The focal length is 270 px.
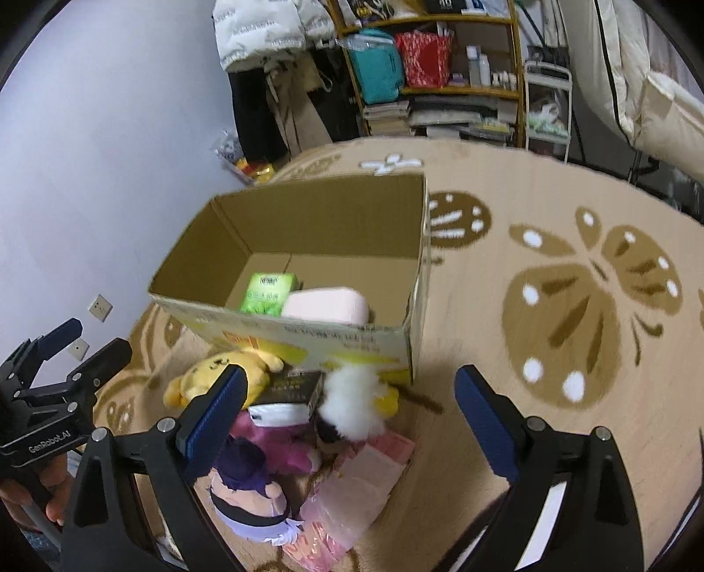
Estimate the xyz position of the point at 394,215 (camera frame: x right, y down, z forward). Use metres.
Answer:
(0.042, -0.072, 0.249)

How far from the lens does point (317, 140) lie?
3.523 ft

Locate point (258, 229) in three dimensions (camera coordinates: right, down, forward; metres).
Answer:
(-0.115, -0.077, 0.316)

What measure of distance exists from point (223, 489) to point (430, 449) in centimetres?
15.9

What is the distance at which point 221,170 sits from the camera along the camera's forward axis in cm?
111.6

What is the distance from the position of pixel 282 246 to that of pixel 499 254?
10.33 inches

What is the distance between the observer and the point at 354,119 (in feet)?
3.503

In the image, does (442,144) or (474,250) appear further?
(442,144)

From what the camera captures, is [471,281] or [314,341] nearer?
[314,341]

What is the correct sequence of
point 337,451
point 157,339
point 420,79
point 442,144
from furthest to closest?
point 420,79
point 442,144
point 157,339
point 337,451

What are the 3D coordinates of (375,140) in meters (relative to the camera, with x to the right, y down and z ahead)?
(0.054, -0.343, 0.546)

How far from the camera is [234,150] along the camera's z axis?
3.305 ft

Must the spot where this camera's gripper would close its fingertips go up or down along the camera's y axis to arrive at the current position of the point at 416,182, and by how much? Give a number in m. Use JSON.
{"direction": "up", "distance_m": 0.129}

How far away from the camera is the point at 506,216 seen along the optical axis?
0.301 m

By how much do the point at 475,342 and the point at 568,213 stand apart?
258mm

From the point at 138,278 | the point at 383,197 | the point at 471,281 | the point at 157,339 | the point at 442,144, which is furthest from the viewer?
the point at 138,278

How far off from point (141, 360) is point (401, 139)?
2.133 feet

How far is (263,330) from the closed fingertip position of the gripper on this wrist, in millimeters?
80

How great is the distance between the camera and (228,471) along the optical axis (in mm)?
133

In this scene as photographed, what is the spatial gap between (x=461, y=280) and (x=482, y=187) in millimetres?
182

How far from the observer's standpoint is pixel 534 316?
219 mm

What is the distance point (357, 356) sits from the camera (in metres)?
0.179

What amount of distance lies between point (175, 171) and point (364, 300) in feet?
3.859

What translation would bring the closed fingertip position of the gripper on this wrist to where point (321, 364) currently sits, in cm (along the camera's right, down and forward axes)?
(-2.5, 2.4, 9.1)

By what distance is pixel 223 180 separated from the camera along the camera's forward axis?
1.153 meters

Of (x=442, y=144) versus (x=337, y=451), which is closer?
(x=337, y=451)

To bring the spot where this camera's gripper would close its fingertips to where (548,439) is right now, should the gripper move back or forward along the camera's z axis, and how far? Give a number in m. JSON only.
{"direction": "back", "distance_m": 0.074}
